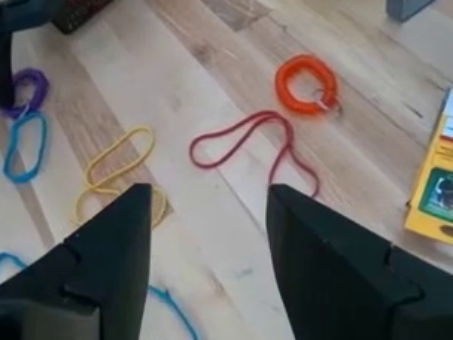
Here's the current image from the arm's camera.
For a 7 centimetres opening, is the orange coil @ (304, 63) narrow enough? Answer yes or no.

yes

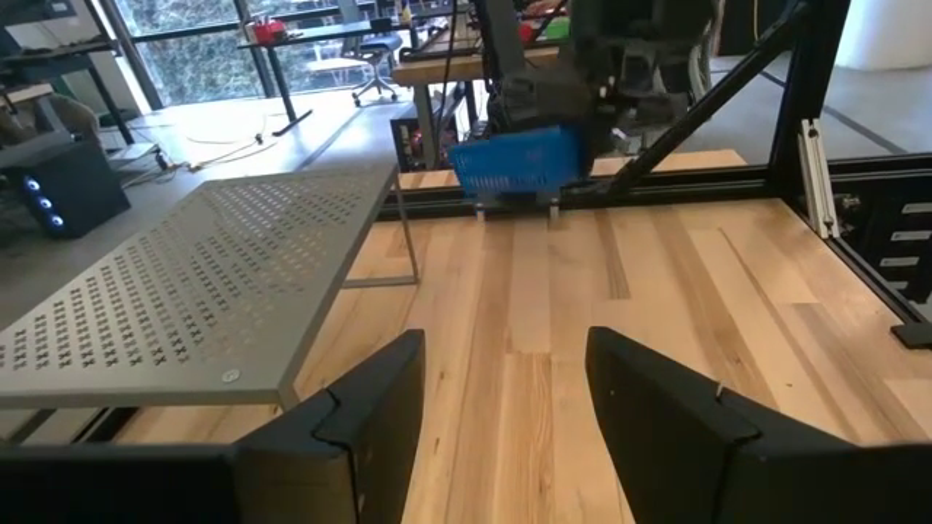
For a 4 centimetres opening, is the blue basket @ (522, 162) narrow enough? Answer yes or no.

no

